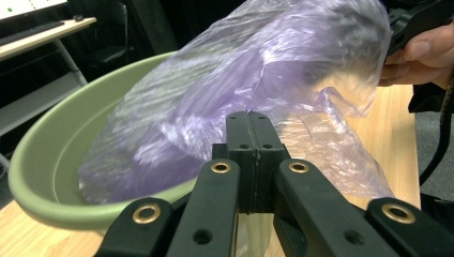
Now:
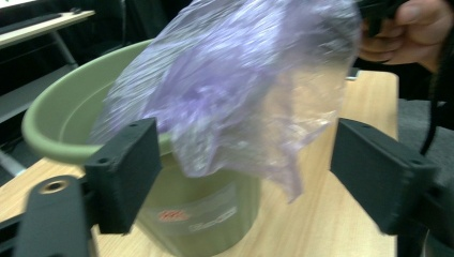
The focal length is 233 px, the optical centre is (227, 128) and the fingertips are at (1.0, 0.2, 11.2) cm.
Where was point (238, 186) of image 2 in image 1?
[249, 225]
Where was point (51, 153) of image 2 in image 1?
[36, 215]
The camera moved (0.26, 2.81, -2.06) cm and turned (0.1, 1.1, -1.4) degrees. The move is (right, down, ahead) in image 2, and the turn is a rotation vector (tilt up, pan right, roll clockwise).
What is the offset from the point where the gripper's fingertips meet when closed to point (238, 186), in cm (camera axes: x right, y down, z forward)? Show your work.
Same point in image 1: (249, 225)
Lens distortion: small
Without the rotation = (249, 225) rotated by (-0.1, -1.1, 1.4) degrees = (242, 226)
Parallax in y = 226 - 186 = 40 px
Pixels from centre = 226 - 128 = 98 px
Depth = (focal length * move down - pixels from centre * move ahead) / parallax = (233 * 2.81 - 98 * (-2.06)) / 40 = (654.73 - (-201.88)) / 40 = 856.61 / 40 = 21.4 cm
Right of the camera = (x - centre x) * depth / focal length = (238 - 227) * 21.4 / 233 = 1.0 cm
Down from the camera = (y - centre y) * depth / focal length = (186 - 128) * 21.4 / 233 = 5.3 cm
Offset = (right, down, depth) - fingertips = (1.0, 5.3, 21.4) - (1.0, 0.2, 11.2) = (0.0, 5.1, 10.2) cm
If I closed now, would that point be between the fingertips? no
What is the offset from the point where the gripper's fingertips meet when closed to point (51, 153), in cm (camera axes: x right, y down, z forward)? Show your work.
Same point in image 1: (36, 215)
Lens distortion: small
Without the rotation = (36, 215) rotated by (-0.1, -1.1, 1.4) degrees = (26, 212)
Parallax in y = 212 - 153 = 59 px
Pixels from centre = 212 - 128 = 84 px
Depth = (focal length * move down - pixels from centre * move ahead) / parallax = (233 * 2.81 - 84 * (-2.06)) / 59 = (654.73 - (-173.04)) / 59 = 827.77 / 59 = 14.0 cm
Right of the camera = (x - centre x) * depth / focal length = (51 - 227) * 14.0 / 233 = -10.6 cm
Down from the camera = (y - centre y) * depth / focal length = (153 - 128) * 14.0 / 233 = 1.5 cm
Offset = (right, down, depth) - fingertips = (-10.6, 1.5, 14.0) - (1.0, 0.2, 11.2) = (-11.6, 1.3, 2.8) cm
If I closed now, would that point be between the fingertips? no
